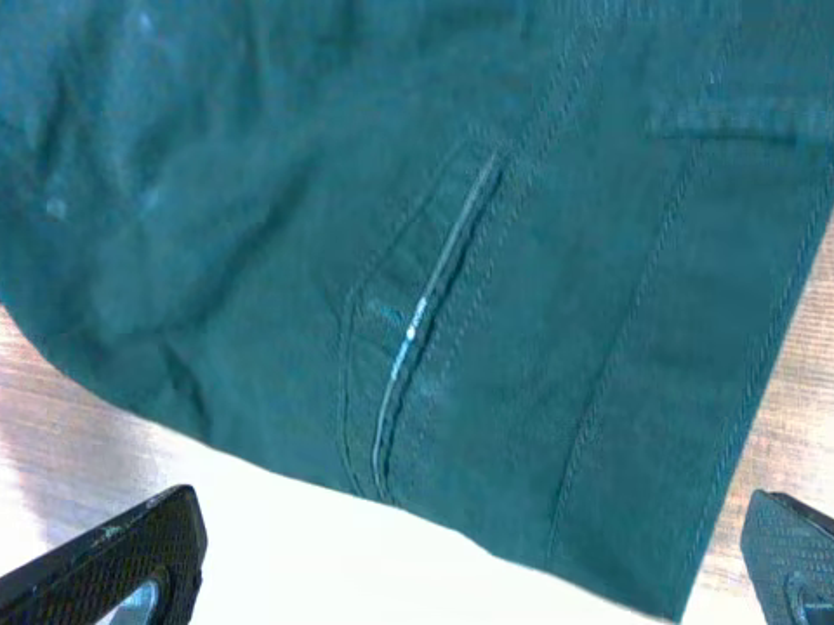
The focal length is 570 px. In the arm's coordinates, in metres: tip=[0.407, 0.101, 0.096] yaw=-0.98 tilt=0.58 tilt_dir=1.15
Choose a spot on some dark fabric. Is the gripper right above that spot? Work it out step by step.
Dark fabric: pixel (261, 179)
Spot straight below the gripper: (563, 448)
Error right in the picture ~ -0.118 m
Error up in the picture ~ 0.090 m
Picture right, in the arm's axes = (cos(yaw), sin(yaw)) = (cos(-0.98), sin(-0.98)) = (0.557, -0.830)
Picture up, in the arm's axes = (-sin(yaw), cos(yaw)) = (0.830, 0.557)
Move = error right * picture right + error up * picture up = -0.118 * (0.557, -0.830) + 0.090 * (0.830, 0.557) = (0.009, 0.148) m
Target = tip + move = (0.407, 0.101) + (0.009, 0.148) = (0.416, 0.249) m
Length of the move = sqrt(0.009**2 + 0.148**2) = 0.148 m
Lined up (within 0.02 m)? 0.148 >= 0.02, so no
